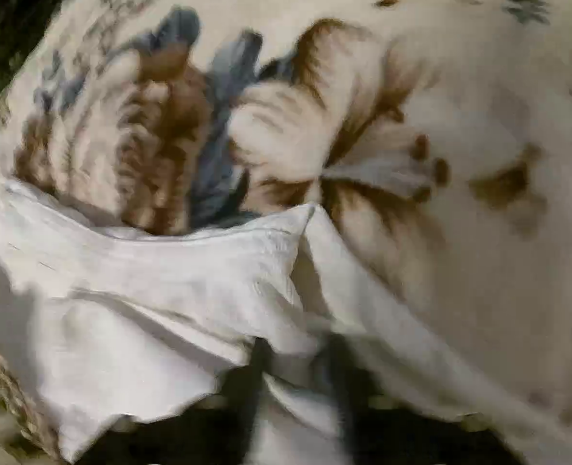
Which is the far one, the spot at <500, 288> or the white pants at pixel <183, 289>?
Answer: The white pants at pixel <183, 289>.
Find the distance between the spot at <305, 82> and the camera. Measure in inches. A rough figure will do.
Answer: 4 inches.
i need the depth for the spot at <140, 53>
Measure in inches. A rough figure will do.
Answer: 6 inches.
